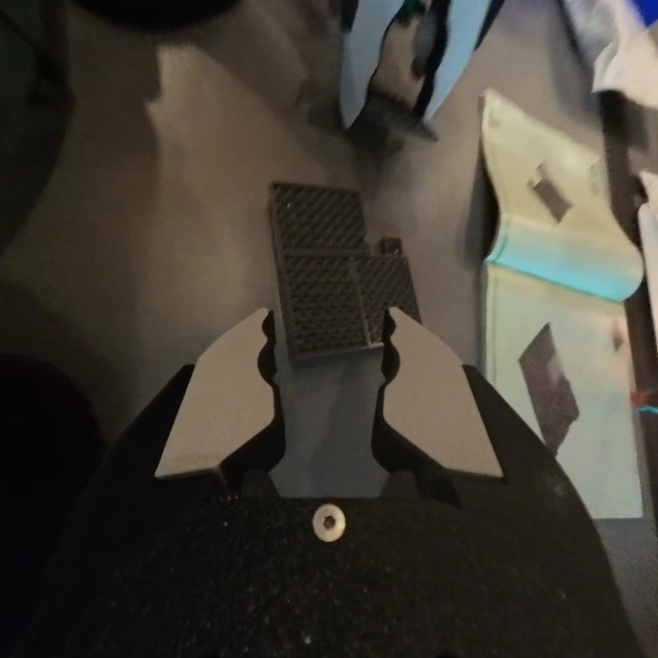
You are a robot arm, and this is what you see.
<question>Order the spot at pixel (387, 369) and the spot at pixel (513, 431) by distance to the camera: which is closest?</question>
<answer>The spot at pixel (513, 431)</answer>
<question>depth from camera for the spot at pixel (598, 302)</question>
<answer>About 271 millimetres</answer>
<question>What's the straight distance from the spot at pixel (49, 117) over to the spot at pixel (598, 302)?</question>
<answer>About 446 millimetres</answer>
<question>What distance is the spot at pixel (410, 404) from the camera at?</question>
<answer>About 77 millimetres</answer>
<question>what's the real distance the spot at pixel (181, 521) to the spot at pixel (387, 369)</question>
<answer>About 76 millimetres</answer>
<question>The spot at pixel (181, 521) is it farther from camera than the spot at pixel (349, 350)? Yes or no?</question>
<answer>No</answer>
